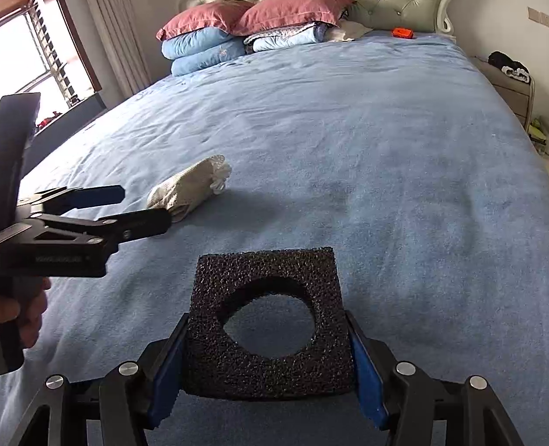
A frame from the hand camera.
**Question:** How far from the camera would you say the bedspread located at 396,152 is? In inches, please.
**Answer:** 9.1

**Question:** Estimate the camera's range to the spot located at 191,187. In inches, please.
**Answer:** 8.3

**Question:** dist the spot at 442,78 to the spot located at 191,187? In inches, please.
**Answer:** 20.9

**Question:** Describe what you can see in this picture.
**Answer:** A bedroom is in view, with a large bed, stacked pillows at its far end, a window on the left, and black gripper parts in the foreground.

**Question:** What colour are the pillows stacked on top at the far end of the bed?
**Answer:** The pillows on top are a pinkish red.

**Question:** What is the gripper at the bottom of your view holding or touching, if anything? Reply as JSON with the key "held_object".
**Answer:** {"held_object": "black foam block with a round hole"}

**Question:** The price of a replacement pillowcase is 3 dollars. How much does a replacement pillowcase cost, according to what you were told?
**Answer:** A replacement pillowcase costs 3 dollars.

